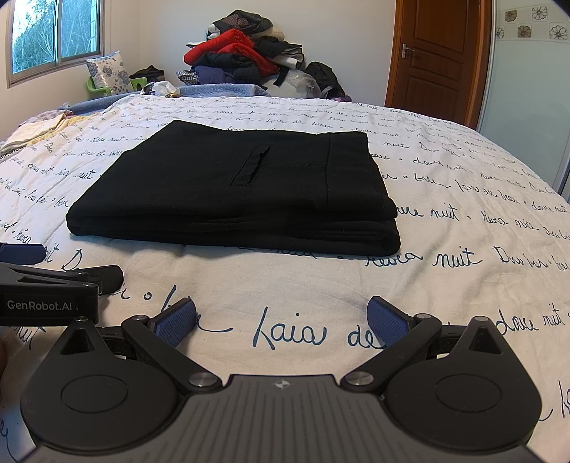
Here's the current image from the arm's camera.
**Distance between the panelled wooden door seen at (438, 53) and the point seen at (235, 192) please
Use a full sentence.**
Measured point to point, the panelled wooden door seen at (438, 53) and the point seen at (235, 192) are 2535 mm apart.

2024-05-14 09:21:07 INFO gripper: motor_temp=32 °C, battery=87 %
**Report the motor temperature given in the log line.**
The log line gives a motor temperature of 32 °C.

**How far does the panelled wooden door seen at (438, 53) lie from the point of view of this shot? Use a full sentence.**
As far as I can tell, the panelled wooden door seen at (438, 53) is 1573 mm from the camera.

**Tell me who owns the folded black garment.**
The photo doesn't show who owns the folded black garment.

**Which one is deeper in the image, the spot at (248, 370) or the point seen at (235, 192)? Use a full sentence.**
Comparing the spot at (248, 370) and the point seen at (235, 192), the more distant object is the point seen at (235, 192).

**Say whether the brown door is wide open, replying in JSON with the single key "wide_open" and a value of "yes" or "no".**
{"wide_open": "no"}

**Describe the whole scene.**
A folded black garment lies on a surface covered with a pale, patterned cloth, with black gripper fingers reaching in from the bottom of the view. Behind it is a heap of dark and red clothes, with a brown wooden door to the right and a window to the left.

